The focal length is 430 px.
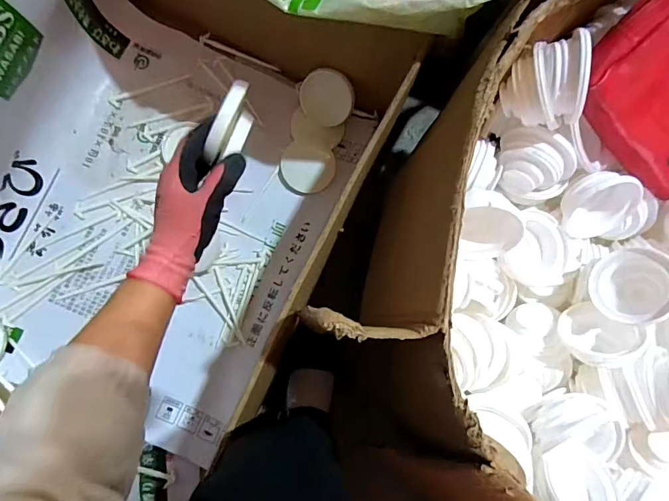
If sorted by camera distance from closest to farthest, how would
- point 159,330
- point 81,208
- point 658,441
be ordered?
1. point 159,330
2. point 658,441
3. point 81,208

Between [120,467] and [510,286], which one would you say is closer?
[120,467]

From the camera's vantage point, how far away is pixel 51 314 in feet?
2.060

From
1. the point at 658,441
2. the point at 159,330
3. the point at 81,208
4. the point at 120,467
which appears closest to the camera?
the point at 120,467

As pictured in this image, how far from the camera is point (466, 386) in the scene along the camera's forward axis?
0.386 metres

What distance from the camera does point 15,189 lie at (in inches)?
24.08

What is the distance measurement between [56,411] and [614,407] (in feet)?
1.613

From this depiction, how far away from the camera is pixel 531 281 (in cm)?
44.2

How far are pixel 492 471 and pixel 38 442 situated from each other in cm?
30.9

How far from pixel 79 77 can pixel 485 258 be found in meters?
0.618

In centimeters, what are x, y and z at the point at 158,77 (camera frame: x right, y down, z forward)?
(-27.2, -26.6, 66.8)

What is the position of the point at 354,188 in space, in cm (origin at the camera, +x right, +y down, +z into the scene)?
(2.1, -6.3, 44.1)

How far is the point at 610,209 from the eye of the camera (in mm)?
441

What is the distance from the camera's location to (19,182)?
0.612 m

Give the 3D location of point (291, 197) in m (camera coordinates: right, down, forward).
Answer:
(-0.066, -0.083, 0.670)

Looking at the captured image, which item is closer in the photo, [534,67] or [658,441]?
[534,67]

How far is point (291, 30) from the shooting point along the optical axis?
664 mm

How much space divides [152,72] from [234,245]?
0.296m

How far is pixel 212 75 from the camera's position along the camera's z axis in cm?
66.3

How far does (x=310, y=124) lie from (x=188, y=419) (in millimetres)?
469

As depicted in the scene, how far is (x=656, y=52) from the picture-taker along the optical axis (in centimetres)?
34.8

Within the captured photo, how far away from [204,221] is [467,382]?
0.903 ft
